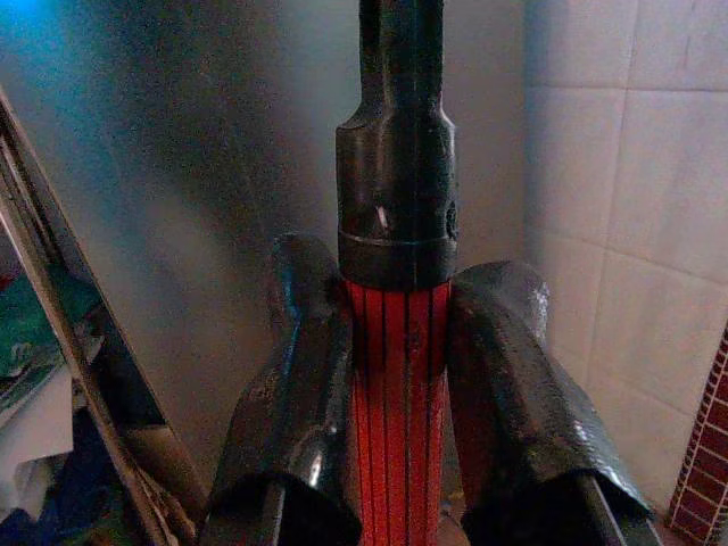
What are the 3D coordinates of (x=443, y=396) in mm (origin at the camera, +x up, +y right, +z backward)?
(-27, 16, -100)

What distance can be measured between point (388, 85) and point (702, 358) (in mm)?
745

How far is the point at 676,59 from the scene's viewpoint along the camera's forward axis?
20.90 inches

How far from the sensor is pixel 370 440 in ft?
0.334

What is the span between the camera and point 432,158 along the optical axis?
0.075m

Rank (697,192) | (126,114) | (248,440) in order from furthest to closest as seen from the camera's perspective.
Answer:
(697,192) → (126,114) → (248,440)

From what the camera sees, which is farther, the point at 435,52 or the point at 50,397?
the point at 50,397

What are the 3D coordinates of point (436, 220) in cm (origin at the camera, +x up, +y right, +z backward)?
(0.9, 1.2, -8.0)

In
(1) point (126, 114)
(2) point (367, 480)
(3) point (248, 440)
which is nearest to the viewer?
(3) point (248, 440)

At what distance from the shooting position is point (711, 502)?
2.342 feet

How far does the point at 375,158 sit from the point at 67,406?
690mm

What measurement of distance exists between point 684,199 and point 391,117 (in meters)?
0.644

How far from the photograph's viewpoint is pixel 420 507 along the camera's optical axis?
0.110 meters

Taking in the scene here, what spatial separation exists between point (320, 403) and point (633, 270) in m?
0.732

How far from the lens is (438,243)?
82mm

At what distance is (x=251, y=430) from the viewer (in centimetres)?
6.0

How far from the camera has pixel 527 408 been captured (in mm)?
60

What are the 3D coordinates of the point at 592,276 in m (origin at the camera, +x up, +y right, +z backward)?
(-0.008, 0.361, -0.744)

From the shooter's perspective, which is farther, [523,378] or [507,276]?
[507,276]

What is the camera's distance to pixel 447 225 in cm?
8.3

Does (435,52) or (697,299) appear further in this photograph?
(697,299)

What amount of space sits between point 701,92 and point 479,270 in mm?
589
